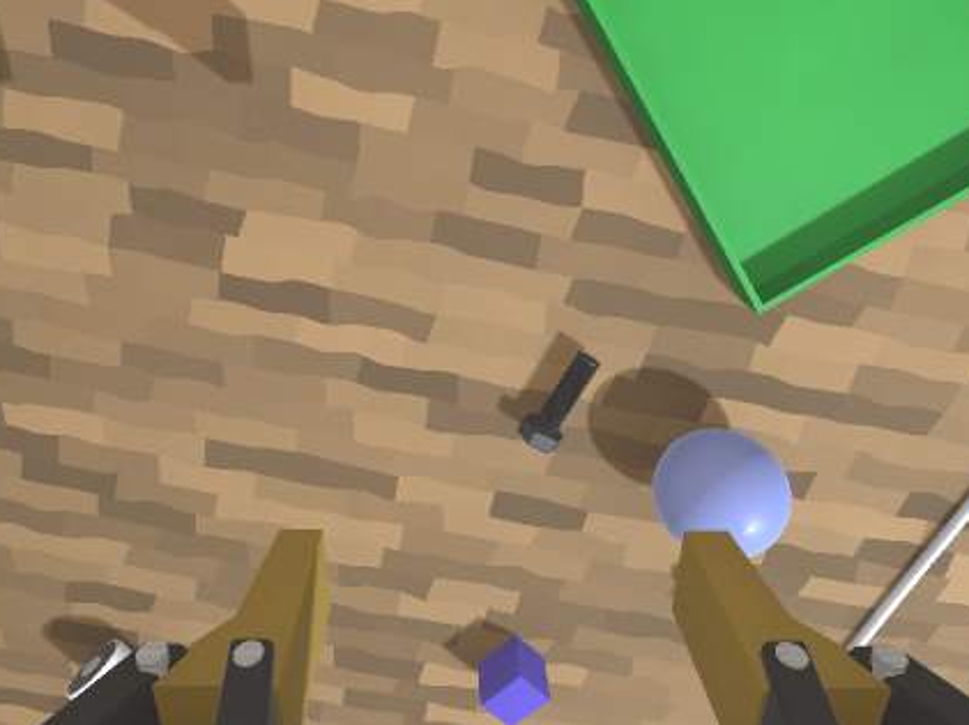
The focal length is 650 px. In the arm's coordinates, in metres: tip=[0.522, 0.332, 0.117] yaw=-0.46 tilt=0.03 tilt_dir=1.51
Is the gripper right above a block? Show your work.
Block: pixel (512, 682)
Going straight down, the gripper lands at: (480, 317)
Offset right in the picture ≈ 0.018 m
Offset up in the picture ≈ -0.187 m
Picture right, in the arm's axes = (cos(yaw), sin(yaw)) = (cos(-0.46), sin(-0.46)) = (0.896, -0.444)
Picture up, in the arm's axes = (-sin(yaw), cos(yaw)) = (0.444, 0.896)
Move = offset right × picture right + offset up × picture up = 0.018 × (0.896, -0.444) + (-0.187) × (0.444, 0.896) = (-0.067, -0.176) m
Target = tip + move = (0.522, 0.332) + (-0.067, -0.176) = (0.455, 0.156) m
Length of the move = √((-0.067)² + (-0.176)²) = 0.188 m
Lined up (within 0.02 m)? 0.188 ≥ 0.02, so no
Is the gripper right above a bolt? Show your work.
Bolt: pixel (558, 406)
Going straight down, the gripper lands at: (480, 317)
Offset right in the picture ≈ 0.034 m
Offset up in the picture ≈ -0.038 m
Picture right, in the arm's axes = (cos(yaw), sin(yaw)) = (cos(-0.46), sin(-0.46)) = (0.896, -0.444)
Picture up, in the arm's axes = (-sin(yaw), cos(yaw)) = (0.444, 0.896)
Move = offset right × picture right + offset up × picture up = 0.034 × (0.896, -0.444) + (-0.038) × (0.444, 0.896) = (0.014, -0.049) m
Target = tip + move = (0.522, 0.332) + (0.014, -0.049) = (0.536, 0.283) m
Length of the move = √(0.014² + (-0.049)²) = 0.051 m
Lined up (within 0.02 m)? 0.051 ≥ 0.02, so no
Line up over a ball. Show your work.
Ball: pixel (723, 489)
Going straight down, the gripper lands at: (480, 317)
Offset right in the picture ≈ 0.098 m
Offset up in the picture ≈ -0.055 m
Picture right, in the arm's axes = (cos(yaw), sin(yaw)) = (cos(-0.46), sin(-0.46)) = (0.896, -0.444)
Picture up, in the arm's axes = (-sin(yaw), cos(yaw)) = (0.444, 0.896)
Move = offset right × picture right + offset up × picture up = 0.098 × (0.896, -0.444) + (-0.055) × (0.444, 0.896) = (0.063, -0.093) m
Target = tip + move = (0.522, 0.332) + (0.063, -0.093) = (0.585, 0.239) m
Length of the move = √(0.063² + (-0.093)²) = 0.112 m
Already lined up (within 0.02 m)? 0.112 ≥ 0.02, so no
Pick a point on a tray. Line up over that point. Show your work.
Tray: pixel (806, 5)
Going straight down, the gripper lands at: (480, 317)
Offset right in the picture ≈ 0.120 m
Offset up in the picture ≈ 0.127 m
Picture right, in the arm's axes = (cos(yaw), sin(yaw)) = (cos(-0.46), sin(-0.46)) = (0.896, -0.444)
Picture up, in the arm's axes = (-sin(yaw), cos(yaw)) = (0.444, 0.896)
Move = offset right × picture right + offset up × picture up = 0.120 × (0.896, -0.444) + 0.127 × (0.444, 0.896) = (0.164, 0.061) m
Target = tip + move = (0.522, 0.332) + (0.164, 0.061) = (0.686, 0.393) m
Length of the move = √(0.164² + 0.061²) = 0.175 m
Already lined up (within 0.02 m)? 0.175 ≥ 0.02, so no
